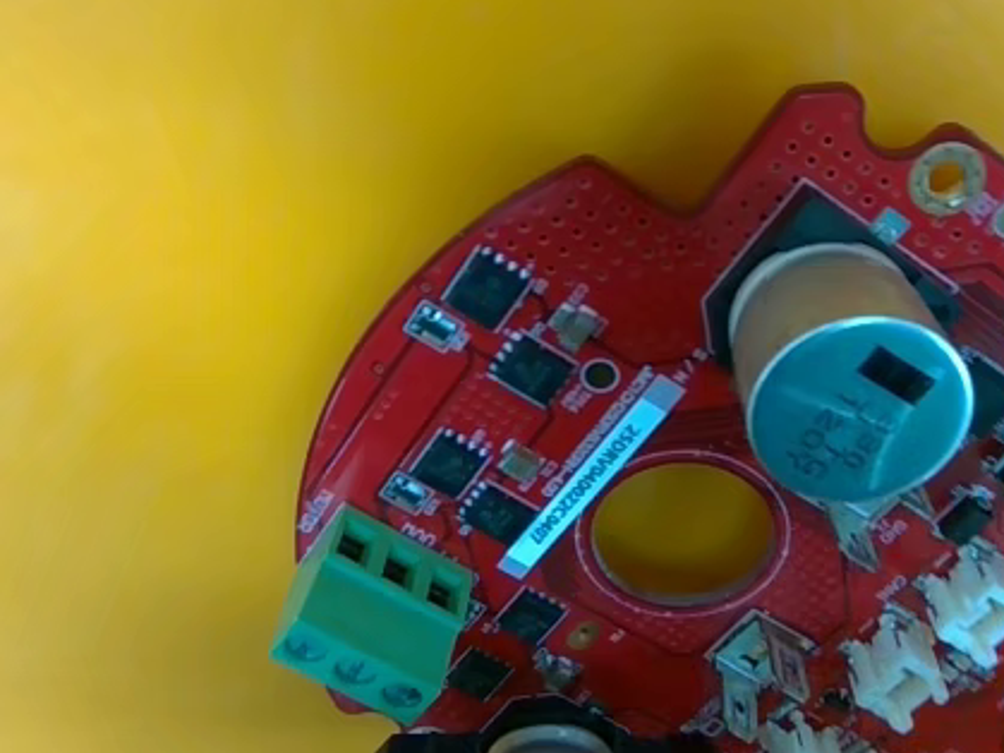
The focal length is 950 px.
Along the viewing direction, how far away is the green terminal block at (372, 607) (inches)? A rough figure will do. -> 3 inches.
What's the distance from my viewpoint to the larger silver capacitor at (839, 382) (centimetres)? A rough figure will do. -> 7 centimetres.
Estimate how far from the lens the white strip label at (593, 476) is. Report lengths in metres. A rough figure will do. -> 0.09 metres.
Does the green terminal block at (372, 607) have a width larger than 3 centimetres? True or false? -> False.
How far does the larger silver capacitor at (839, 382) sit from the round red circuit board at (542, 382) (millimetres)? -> 30 millimetres.
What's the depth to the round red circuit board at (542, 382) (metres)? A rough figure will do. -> 0.09 metres.
